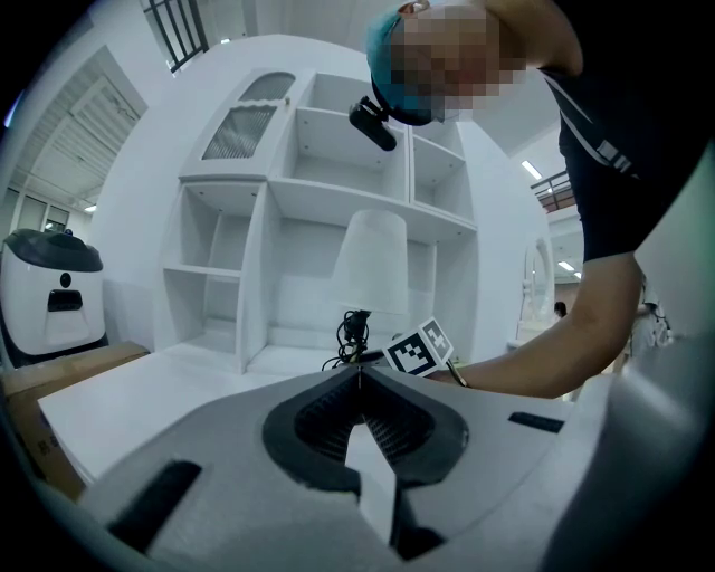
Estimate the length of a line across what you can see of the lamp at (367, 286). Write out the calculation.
Physical span: about 12.7 cm
Endpoints: (331, 286), (407, 286)
Span in pixels = 407 - 331 = 76 px
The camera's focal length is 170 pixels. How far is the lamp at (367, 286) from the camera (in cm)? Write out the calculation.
Depth = focal length * physical span / span in pixels = 170 * 12.7 / 76 = 28.4 cm
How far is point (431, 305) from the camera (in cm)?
73.5
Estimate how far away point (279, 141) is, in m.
0.36
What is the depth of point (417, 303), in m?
0.72
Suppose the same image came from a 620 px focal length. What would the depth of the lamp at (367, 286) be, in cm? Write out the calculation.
Depth = focal length * physical span / span in pixels = 620 * 12.7 / 76 = 103.6 cm
